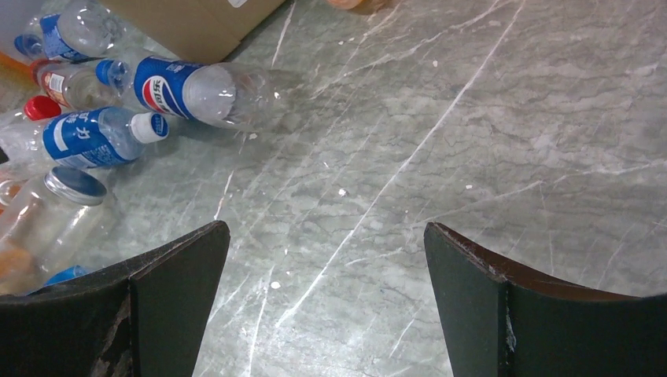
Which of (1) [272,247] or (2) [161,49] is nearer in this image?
(1) [272,247]

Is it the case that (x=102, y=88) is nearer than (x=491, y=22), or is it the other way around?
(x=491, y=22)

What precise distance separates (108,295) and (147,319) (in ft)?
0.06

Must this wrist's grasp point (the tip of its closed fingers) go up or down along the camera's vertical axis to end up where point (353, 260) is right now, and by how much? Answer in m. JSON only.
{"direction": "down", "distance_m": 0.038}

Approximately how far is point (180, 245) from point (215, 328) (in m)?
0.22

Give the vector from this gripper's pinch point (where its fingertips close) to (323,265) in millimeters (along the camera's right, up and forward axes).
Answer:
(-7, -44, 123)

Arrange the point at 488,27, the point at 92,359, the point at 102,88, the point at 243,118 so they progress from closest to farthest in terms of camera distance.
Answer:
the point at 92,359, the point at 488,27, the point at 243,118, the point at 102,88

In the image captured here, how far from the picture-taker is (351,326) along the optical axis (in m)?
0.25

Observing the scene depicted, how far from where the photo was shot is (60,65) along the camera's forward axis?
1.390 ft

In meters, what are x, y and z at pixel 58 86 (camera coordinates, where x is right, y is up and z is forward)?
(-0.314, 0.113, 0.377)

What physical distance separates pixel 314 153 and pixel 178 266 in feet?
0.68

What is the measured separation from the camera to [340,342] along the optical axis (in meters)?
0.25

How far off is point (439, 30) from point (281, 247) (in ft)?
0.74

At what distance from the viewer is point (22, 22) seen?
56.0 cm

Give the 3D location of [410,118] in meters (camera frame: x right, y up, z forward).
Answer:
(0.057, 0.055, 0.277)

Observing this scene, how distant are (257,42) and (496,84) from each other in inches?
9.56

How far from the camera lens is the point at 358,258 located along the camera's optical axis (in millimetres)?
264

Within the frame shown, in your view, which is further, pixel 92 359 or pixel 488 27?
pixel 488 27

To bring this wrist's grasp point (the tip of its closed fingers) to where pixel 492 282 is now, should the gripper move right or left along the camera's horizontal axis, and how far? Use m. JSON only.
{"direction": "right", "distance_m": 0.044}

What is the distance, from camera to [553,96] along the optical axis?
24.1cm

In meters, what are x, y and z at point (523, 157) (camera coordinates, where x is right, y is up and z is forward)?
(0.129, 0.021, 0.239)

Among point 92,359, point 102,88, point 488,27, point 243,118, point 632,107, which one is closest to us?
point 92,359

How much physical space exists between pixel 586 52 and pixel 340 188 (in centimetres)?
20.6

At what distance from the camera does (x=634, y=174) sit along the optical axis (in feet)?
0.70

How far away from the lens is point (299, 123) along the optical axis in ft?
1.03

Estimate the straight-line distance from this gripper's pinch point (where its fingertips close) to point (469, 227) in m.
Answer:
0.13

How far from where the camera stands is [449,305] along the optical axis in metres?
0.12
